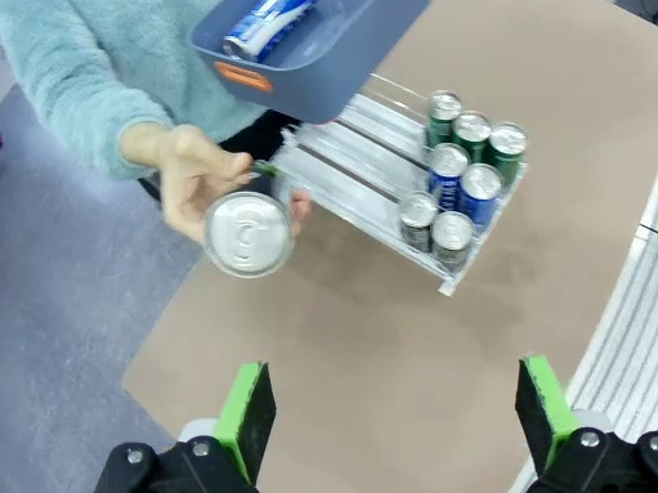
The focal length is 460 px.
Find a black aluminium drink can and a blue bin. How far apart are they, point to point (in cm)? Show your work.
Black aluminium drink can: pixel (417, 206), depth ≈ 60.0 cm
Blue bin: pixel (314, 77), depth ≈ 43.8 cm
Gap in the image plane ≈ 16.3 cm
Depth gap = 60.0 − 43.8 = 16.2 cm
Distance = √(gap in the image plane² + depth gap²) = √(16.3² + 16.2²) = 23.0 cm
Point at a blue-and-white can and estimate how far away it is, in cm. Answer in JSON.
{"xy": [260, 30], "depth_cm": 51.4}
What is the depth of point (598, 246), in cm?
69.1
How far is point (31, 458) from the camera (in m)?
1.383
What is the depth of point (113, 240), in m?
1.758
